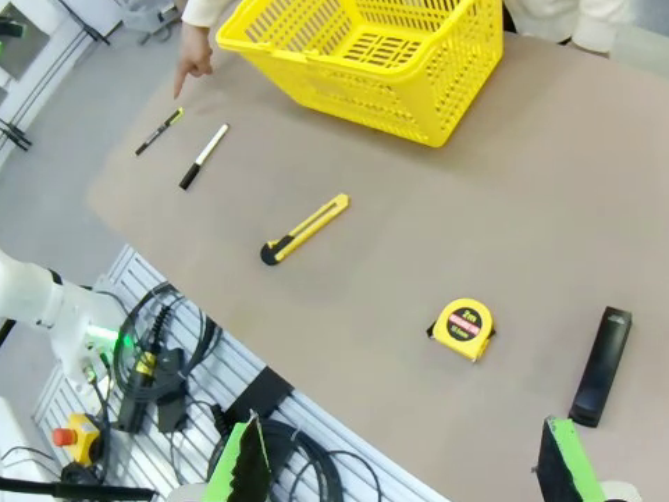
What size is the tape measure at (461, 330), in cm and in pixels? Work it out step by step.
Real span ≈ 5.7 cm
Opposite edges: (452, 348), (478, 302)
Span in pixels = √((478 - 452)² + (348 - 302)²) = 53 px
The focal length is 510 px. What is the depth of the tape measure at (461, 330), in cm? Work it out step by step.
Depth = focal length × real span / span in pixels = 510 × 5.7 / 53 = 54.8 cm
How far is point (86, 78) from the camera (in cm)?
313.2
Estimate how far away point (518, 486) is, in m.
0.47
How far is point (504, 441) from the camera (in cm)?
49.7
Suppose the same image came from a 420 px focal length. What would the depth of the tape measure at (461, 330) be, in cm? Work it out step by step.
Depth = focal length × real span / span in pixels = 420 × 5.7 / 53 = 45.2 cm
